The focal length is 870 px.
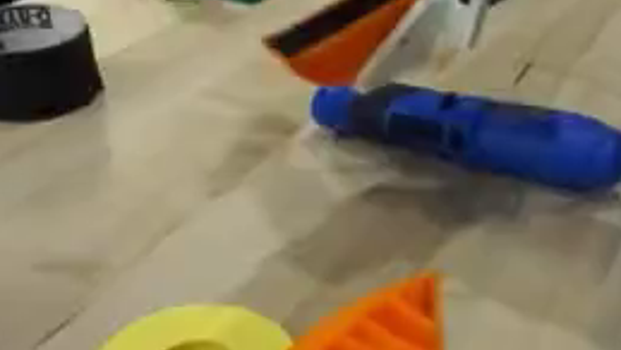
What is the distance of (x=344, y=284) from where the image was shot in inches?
17.86

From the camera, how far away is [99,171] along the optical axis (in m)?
0.56

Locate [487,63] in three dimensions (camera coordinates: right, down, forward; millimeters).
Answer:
(142, -89, 693)

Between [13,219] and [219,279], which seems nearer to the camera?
[219,279]

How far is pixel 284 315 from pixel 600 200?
8.56 inches

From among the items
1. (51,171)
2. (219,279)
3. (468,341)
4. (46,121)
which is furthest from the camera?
(46,121)

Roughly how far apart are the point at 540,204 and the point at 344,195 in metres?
0.12

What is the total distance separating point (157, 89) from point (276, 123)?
9.8 centimetres

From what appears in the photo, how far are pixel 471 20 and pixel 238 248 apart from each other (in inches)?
6.85

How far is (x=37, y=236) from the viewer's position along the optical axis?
0.50 metres

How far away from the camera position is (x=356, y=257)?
475mm

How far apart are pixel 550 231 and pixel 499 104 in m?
0.09

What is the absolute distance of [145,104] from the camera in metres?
0.63

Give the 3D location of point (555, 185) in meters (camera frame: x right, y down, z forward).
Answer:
(0.149, 0.006, 0.521)

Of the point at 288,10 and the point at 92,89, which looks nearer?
the point at 92,89

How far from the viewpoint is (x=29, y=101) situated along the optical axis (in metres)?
0.61

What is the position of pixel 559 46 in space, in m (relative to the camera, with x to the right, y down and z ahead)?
(0.209, -0.108, 0.724)

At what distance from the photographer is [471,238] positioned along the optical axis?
48.8cm

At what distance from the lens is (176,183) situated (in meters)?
0.54

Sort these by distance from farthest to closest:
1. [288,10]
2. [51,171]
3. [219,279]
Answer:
1. [288,10]
2. [51,171]
3. [219,279]

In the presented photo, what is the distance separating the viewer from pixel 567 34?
0.74 metres

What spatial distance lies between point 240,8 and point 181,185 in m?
0.29

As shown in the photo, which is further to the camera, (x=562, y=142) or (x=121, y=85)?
(x=121, y=85)
